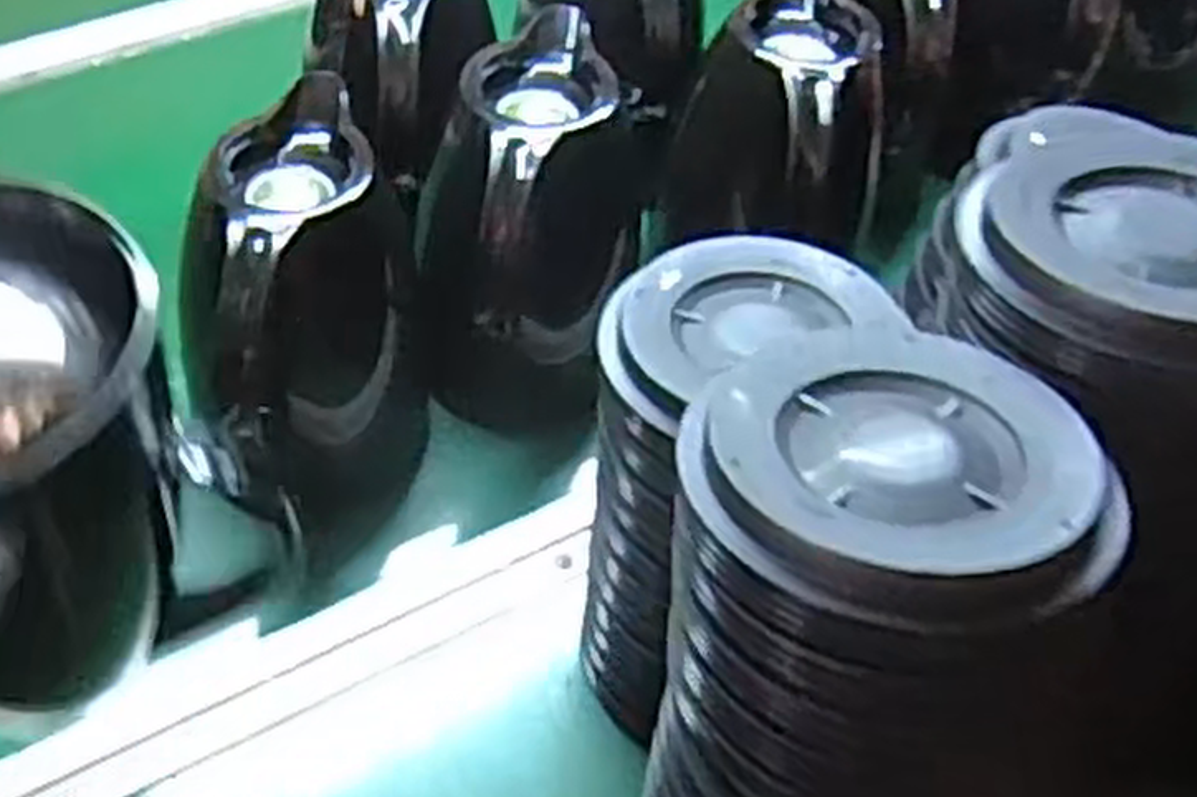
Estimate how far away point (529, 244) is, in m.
0.660
